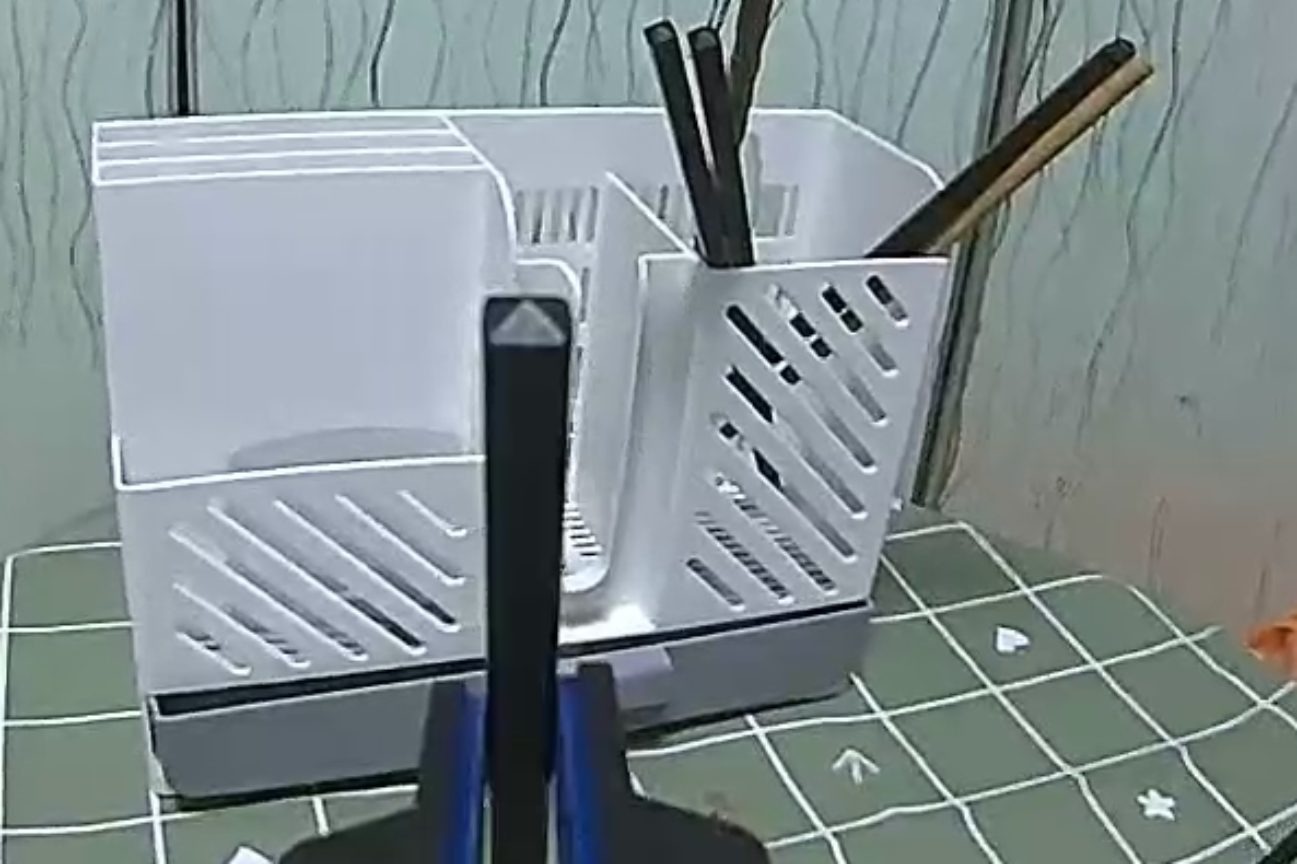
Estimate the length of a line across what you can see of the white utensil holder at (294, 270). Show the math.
Actual size ≈ 24.1 cm
Opposite edges: (111, 462), (926, 412)
Size in the image = √((926 − 111)² + (462 − 412)²) = 817 px
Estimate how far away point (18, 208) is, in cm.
72.7
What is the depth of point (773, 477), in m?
0.400
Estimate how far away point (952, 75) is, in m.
0.706
